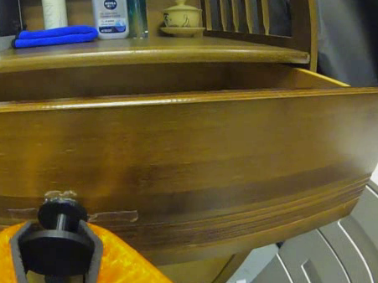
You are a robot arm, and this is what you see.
I want the one farther from the camera, the knob at (x=57, y=240) or the drawer at (x=99, y=158). Reply in plain English.

Depth comparison of the knob at (x=57, y=240) and the drawer at (x=99, y=158): the farther is the drawer.

What distance separates the spot at (x=257, y=130) from the camera? Roughly is fine. Reply in plain English.

From where the picture was taken, the spot at (x=257, y=130) is about 15 centimetres away.

Nearer to camera: the spot at (x=246, y=12), or the spot at (x=261, y=136)? Reply in plain English.

Looking at the spot at (x=246, y=12) and the spot at (x=261, y=136), what sits nearer the lens is the spot at (x=261, y=136).

Camera distance of the spot at (x=51, y=215)? Roughly is fine. Reply in plain English.

From where the picture was taken, the spot at (x=51, y=215) is about 13 centimetres away.

How far apart are the drawer at (x=99, y=158) and the knob at (x=57, y=240) in real space, point to point? Roughly is fine. Reply in plain English.

distance from the drawer at (x=99, y=158) to the knob at (x=57, y=240) is roughly 5 centimetres

Quick one: depth of the spot at (x=140, y=221)? Roughly is fine. Reply in plain English.

Looking through the camera, the spot at (x=140, y=221) is about 16 centimetres away.

camera to the spot at (x=240, y=184) longer than camera to the spot at (x=159, y=143)?

yep

